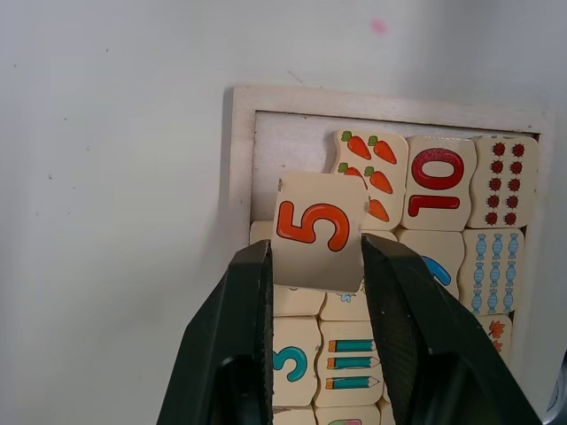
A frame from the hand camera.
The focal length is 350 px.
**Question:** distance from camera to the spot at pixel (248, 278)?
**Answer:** Roughly 7.6 cm

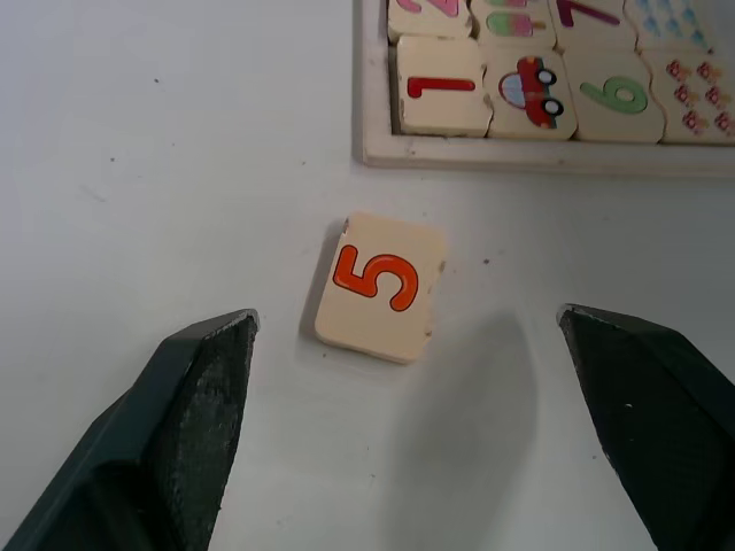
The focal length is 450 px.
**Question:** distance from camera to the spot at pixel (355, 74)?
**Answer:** Roughly 14.4 cm

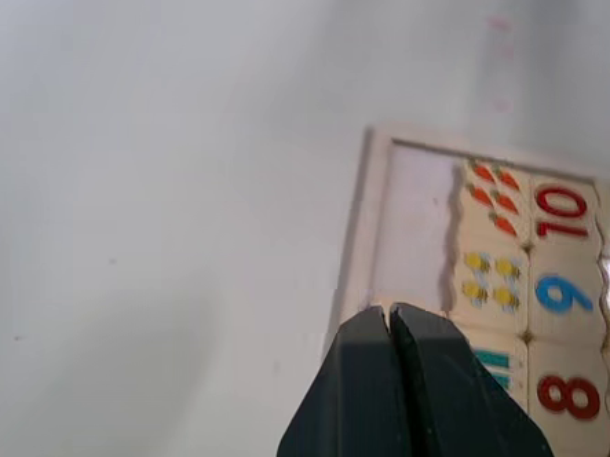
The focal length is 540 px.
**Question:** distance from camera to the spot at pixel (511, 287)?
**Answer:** Roughly 18.7 cm

